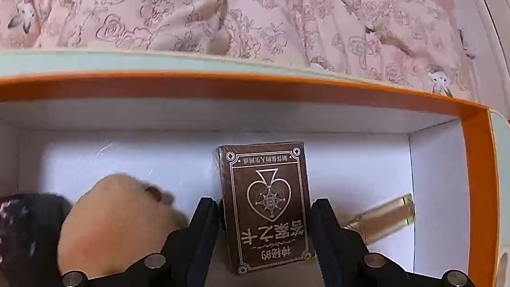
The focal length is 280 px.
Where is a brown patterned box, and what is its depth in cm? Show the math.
Pixel: (264, 179)
Edge pixels: (261, 144), (271, 266)
Span in pixels = √((271 - 261)² + (266 - 144)²) = 122 px
Actual span ≈ 5.2 cm
Distance from the camera = focal length × actual span / span in pixels = 280 × 5.2 / 122 = 11.9 cm
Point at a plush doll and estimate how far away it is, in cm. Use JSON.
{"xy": [120, 223], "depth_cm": 9.5}
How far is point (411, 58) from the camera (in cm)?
44.1
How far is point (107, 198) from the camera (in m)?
0.095
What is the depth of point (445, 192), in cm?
14.1
